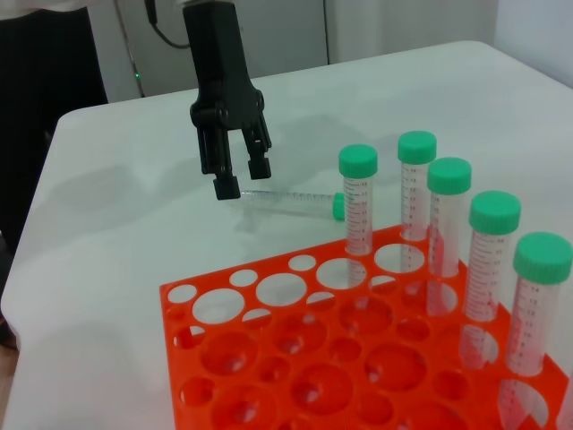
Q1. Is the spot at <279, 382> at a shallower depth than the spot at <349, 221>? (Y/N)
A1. Y.

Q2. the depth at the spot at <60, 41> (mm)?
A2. The spot at <60, 41> appears at a camera distance of 1182mm.

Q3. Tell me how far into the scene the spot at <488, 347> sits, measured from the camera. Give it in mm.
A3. The camera depth at the spot at <488, 347> is 279mm.

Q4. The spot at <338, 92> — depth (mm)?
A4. The camera is separated from the spot at <338, 92> by 713mm.

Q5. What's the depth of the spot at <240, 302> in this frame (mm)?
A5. The camera sees the spot at <240, 302> at a depth of 396mm.

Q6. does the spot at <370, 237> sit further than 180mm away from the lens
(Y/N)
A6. Y.

